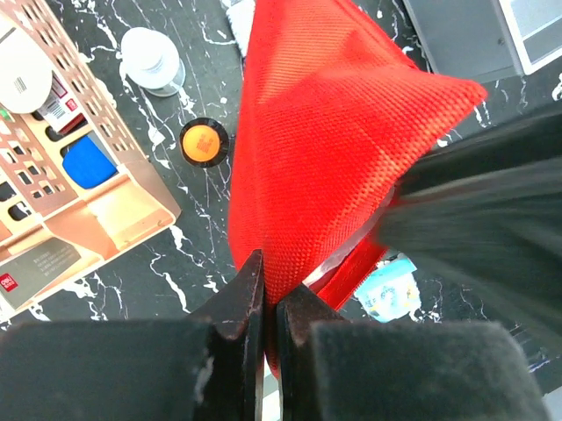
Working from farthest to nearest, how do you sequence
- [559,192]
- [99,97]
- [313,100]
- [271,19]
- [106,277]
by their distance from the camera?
[106,277] > [99,97] > [271,19] > [313,100] > [559,192]

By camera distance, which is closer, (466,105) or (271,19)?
(466,105)

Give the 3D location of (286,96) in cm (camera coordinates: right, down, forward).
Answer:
(0.4, -3.7, 10.8)

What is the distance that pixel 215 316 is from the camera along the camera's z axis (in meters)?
0.078

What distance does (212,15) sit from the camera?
342 millimetres

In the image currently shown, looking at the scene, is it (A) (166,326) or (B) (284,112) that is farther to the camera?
(B) (284,112)

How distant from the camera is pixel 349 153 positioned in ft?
0.288

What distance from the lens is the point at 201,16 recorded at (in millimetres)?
341

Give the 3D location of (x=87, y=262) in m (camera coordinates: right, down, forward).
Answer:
(-0.189, 0.050, 0.346)

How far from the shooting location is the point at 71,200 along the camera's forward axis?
1.116 ft

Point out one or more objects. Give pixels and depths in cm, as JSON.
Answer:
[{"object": "fabric", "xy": [270, 276], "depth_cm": 9.7}]

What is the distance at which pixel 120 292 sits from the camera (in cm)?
39.0

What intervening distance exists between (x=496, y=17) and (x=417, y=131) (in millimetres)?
276

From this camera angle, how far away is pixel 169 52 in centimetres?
27.9

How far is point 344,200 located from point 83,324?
0.216ft

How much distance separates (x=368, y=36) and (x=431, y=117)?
45 millimetres

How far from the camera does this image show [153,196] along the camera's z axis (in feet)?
1.001

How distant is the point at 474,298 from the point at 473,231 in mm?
437
